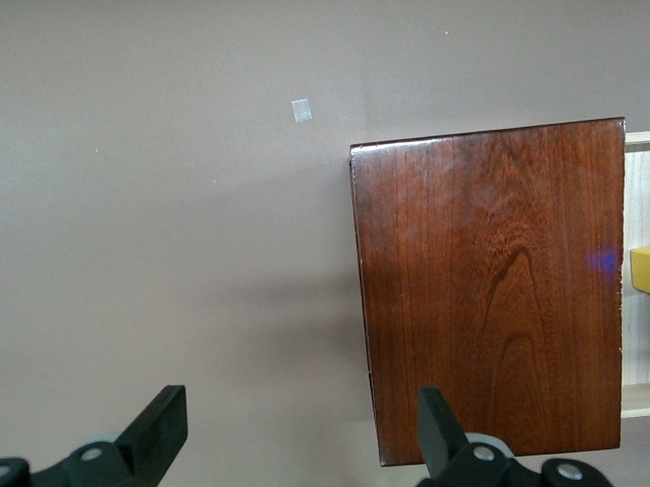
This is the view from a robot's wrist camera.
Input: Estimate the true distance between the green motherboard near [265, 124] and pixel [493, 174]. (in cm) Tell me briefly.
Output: I don't see any green motherboard in this image.
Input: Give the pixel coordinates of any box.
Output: [488, 294]
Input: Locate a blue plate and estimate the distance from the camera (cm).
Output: No blue plate in view, so I can't say.
